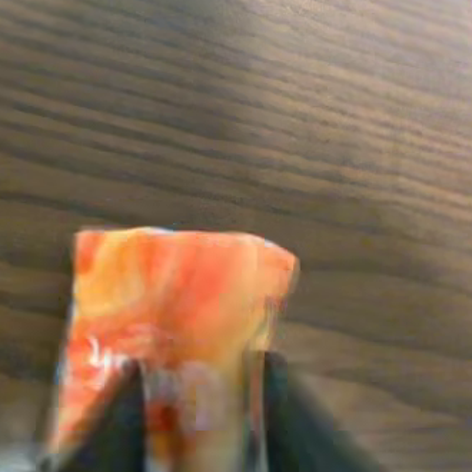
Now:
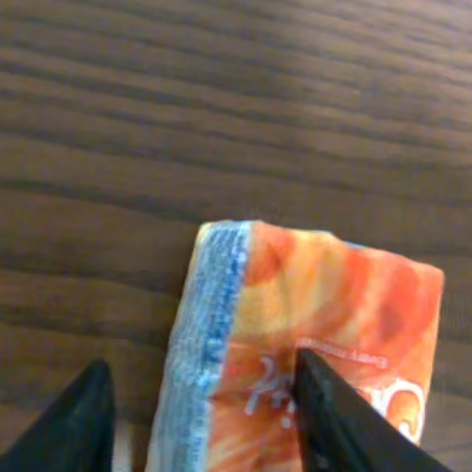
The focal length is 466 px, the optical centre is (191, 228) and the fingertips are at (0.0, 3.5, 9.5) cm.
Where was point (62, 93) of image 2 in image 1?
[61, 128]
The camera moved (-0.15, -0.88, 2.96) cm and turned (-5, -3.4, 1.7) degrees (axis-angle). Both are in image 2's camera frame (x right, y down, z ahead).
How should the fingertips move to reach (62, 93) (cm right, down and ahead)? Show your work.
Same point in image 1: (61, 128)
Lens distortion: small
Without the rotation = (61, 128) rotated by (5, 3.4, -1.7) degrees = (84, 90)
Parallax in x = 84 - 62 = 22 px
Pixels from centre = 84 - 191 = -107 px
Depth = (focal length * move right - pixels from centre * move ahead) / parallax = (466 * (-0.15) - (-107) * 2.96) / 22 = (-69.9 - (-316.72)) / 22 = 246.82 / 22 = 11.2 cm
Right of the camera = (x - centre x) * depth / focal length = (62 - 191) * 11.2 / 466 = -3.1 cm
Down from the camera = (y - centre y) * depth / focal length = (93 - 228) * 11.2 / 466 = -3.2 cm
From the fingertips = (right, down, depth) - fingertips = (-3.1, -3.2, 11.2) - (0.0, 3.5, 9.5) = (-3.1, -6.7, 1.7) cm
Between the fingers? no
